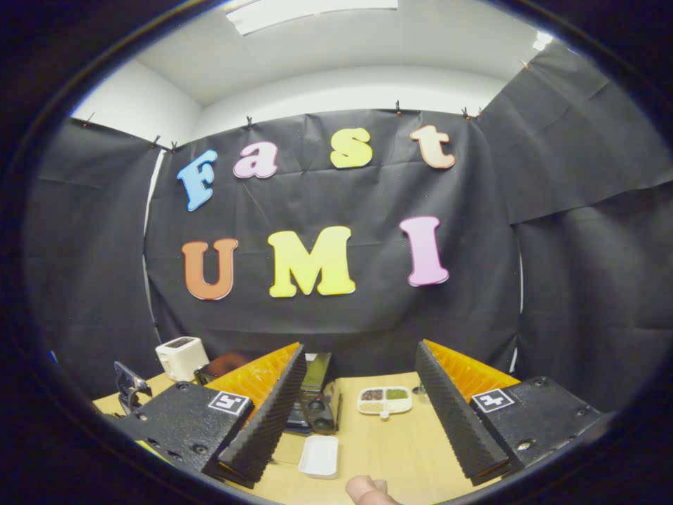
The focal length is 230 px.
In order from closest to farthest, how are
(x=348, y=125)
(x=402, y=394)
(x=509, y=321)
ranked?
(x=402, y=394) → (x=509, y=321) → (x=348, y=125)

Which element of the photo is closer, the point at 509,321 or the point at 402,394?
the point at 402,394

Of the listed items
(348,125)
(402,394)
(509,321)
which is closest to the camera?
(402,394)

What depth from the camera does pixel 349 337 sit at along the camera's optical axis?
841mm

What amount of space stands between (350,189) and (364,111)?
53.5 centimetres

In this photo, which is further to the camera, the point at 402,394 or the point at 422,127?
the point at 422,127

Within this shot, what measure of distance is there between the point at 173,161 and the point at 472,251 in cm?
172.6

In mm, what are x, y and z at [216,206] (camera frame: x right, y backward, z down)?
(-574, -952, -249)

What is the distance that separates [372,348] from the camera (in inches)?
32.52

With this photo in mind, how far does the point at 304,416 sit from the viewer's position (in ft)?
1.219

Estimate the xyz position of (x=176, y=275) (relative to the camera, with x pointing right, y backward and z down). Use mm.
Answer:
(-813, -925, 123)

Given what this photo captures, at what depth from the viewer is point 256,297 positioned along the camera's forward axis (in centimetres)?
88.2

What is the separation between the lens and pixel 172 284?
0.921 m

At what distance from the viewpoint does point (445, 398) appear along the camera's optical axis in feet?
0.247

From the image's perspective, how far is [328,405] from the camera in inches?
15.16

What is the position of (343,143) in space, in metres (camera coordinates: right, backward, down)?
(0.026, -0.953, -0.584)

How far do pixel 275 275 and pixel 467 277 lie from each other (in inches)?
31.37

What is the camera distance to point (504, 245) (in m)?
0.794

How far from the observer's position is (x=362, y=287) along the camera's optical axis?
0.869 m

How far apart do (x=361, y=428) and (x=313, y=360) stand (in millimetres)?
261

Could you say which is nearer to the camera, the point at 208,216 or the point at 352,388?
the point at 352,388

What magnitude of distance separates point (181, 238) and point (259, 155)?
609 mm

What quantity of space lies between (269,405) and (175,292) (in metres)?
1.167
